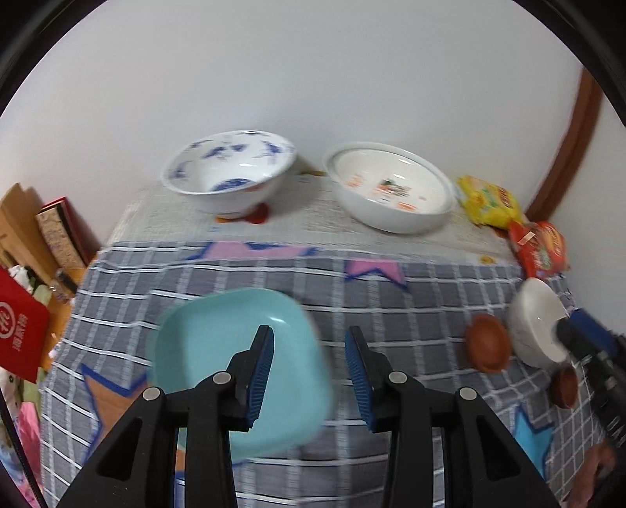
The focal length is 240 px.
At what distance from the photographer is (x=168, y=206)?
335 mm

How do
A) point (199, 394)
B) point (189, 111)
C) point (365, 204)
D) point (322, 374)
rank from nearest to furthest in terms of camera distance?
1. point (199, 394)
2. point (322, 374)
3. point (365, 204)
4. point (189, 111)

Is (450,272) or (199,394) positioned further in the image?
(450,272)

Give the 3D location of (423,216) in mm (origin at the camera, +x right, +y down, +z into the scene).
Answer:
(134, -65, 255)

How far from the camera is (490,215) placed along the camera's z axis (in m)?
0.328

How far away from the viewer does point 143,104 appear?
0.261 m

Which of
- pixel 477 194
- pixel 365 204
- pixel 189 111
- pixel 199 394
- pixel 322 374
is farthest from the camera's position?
pixel 477 194

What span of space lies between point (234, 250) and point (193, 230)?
0.284 ft

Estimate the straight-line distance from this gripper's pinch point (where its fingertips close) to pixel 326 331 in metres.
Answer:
0.104

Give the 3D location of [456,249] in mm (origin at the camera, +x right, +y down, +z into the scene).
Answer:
(218, -34, 307)

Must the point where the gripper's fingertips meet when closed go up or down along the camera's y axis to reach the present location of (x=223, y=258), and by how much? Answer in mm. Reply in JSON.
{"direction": "up", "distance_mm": 51}

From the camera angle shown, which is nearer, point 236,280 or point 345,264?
point 236,280

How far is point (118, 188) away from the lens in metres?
0.378

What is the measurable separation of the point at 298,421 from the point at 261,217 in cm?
26.0

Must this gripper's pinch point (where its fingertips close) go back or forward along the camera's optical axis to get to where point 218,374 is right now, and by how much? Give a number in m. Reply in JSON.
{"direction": "back", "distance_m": 0.055}

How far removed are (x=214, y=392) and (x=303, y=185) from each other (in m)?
0.362

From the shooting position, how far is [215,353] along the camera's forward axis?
0.197 meters

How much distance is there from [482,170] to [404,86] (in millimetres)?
267

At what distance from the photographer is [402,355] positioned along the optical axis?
219 mm

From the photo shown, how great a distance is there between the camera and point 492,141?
335mm

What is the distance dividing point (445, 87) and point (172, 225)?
0.499 metres

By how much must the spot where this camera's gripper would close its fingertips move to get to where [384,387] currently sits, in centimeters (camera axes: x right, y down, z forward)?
(2.6, 0.4, -5.9)

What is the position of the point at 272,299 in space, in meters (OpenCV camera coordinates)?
(-0.033, 0.025, 0.215)

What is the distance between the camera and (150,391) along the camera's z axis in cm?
6.3

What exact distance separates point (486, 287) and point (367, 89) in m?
0.348

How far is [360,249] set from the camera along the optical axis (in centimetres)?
29.1

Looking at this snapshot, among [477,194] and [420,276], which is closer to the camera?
[420,276]
